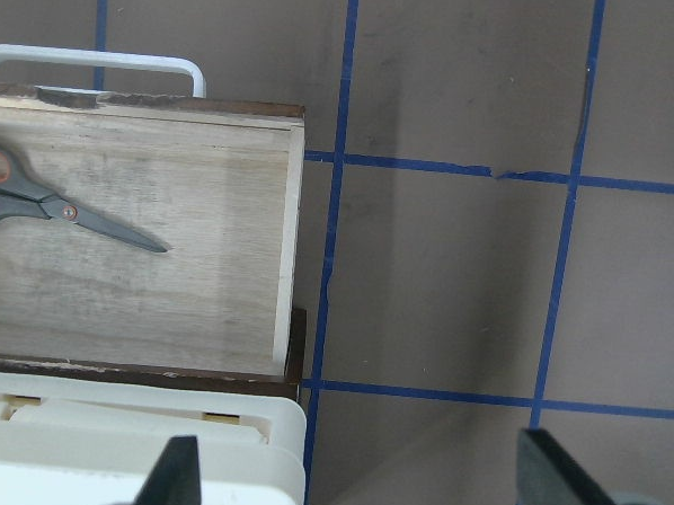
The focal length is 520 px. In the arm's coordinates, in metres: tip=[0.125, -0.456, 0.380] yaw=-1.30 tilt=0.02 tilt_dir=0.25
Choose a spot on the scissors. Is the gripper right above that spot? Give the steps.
Scissors: pixel (43, 201)
Going straight down, the gripper lands at: (330, 281)
Offset right in the picture ≈ -0.224 m
Offset up in the picture ≈ 0.084 m
Picture right, in the arm's axes = (cos(yaw), sin(yaw)) = (cos(-1.30), sin(-1.30)) = (0.267, -0.964)
Picture up, in the arm's axes = (-sin(yaw), cos(yaw)) = (0.964, 0.267)
Move = offset right × picture right + offset up × picture up = -0.224 × (0.267, -0.964) + 0.084 × (0.964, 0.267) = (0.021, 0.238) m
Target = tip + move = (0.125, -0.456) + (0.021, 0.238) = (0.146, -0.218) m
Length of the move = √(0.021² + 0.238²) = 0.239 m
Lined up (within 0.02 m)? 0.239 ≥ 0.02, so no
